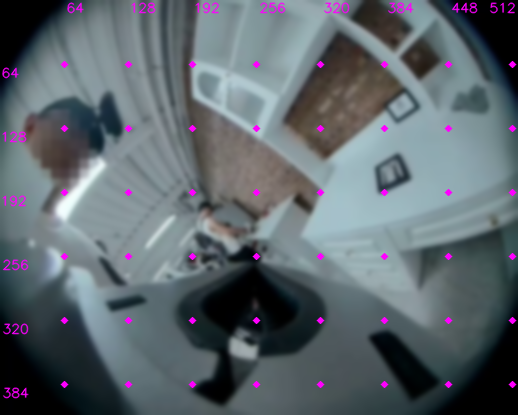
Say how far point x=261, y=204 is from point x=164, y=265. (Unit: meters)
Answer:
They're about 5.32 m apart.
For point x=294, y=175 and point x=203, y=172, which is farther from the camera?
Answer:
The farther one is point x=203, y=172.
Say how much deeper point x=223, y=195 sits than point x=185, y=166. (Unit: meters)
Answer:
Just about 0.80 m.
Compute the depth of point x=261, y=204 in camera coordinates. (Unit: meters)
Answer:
Around 2.18 m.
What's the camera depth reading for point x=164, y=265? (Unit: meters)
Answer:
The depth is 4.26 m.
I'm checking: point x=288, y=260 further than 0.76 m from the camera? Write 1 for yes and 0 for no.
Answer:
1
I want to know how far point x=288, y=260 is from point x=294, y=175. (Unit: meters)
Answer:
Close to 1.36 m.
